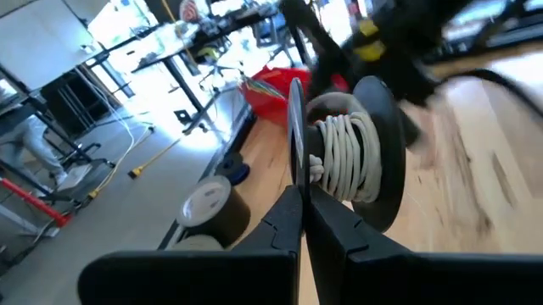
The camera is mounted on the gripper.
is point (128, 223) closer than 10 feet to the camera
Return JSON.
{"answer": true}
is the black spool at pixel (389, 161) closer than 0.7 feet to the camera
Return JSON.
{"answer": true}
is point (131, 203) closer than 19 feet to the camera
Return JSON.
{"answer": true}
is point (112, 205) closer than 20 feet to the camera
Return JSON.
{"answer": true}
is point (457, 205) closer than 2 feet to the camera
Return JSON.
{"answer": true}
